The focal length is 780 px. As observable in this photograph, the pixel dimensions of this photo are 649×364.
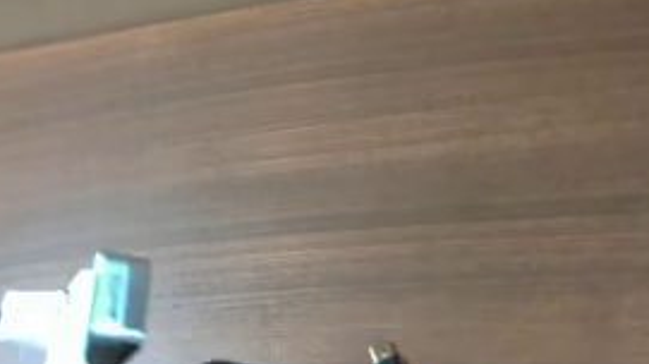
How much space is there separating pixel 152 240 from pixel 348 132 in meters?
0.17

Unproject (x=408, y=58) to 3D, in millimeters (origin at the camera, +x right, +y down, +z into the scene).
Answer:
(64, -95, 593)

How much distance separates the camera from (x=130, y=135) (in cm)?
64.1

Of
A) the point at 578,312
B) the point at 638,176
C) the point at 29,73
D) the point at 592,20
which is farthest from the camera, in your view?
the point at 29,73

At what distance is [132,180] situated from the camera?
61.4cm

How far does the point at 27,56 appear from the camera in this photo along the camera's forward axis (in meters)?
0.74

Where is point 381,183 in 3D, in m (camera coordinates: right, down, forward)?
(0.040, 0.000, 0.542)

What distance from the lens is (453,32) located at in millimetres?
592

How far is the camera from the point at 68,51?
0.72 meters

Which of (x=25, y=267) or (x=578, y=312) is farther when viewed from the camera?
(x=25, y=267)

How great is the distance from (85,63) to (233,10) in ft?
0.48

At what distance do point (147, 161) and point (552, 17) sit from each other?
331mm

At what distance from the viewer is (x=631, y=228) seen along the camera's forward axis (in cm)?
47.1

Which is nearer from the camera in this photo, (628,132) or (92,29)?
(628,132)

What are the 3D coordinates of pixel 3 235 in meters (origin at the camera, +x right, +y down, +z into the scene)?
(-0.259, 0.043, 0.626)

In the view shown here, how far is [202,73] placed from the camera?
25.66 inches

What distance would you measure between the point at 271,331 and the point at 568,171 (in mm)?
218

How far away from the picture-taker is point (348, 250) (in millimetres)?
523

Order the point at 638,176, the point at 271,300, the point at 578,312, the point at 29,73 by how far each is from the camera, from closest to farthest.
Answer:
the point at 578,312, the point at 638,176, the point at 271,300, the point at 29,73

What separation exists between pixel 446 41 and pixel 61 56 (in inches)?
14.46

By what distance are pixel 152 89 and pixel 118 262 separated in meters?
0.35

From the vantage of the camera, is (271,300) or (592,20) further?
(592,20)

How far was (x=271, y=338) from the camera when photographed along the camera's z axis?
1.662ft
